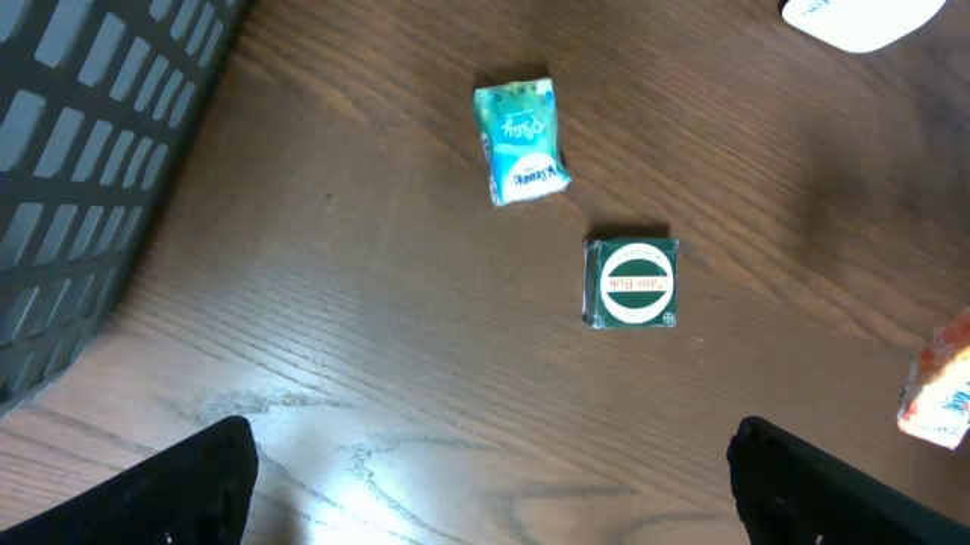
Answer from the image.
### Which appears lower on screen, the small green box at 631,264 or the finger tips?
the finger tips

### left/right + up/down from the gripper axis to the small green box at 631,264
10.0 centimetres right, 7.3 centimetres down

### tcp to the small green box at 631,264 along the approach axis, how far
24.0 centimetres

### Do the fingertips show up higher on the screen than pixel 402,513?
yes

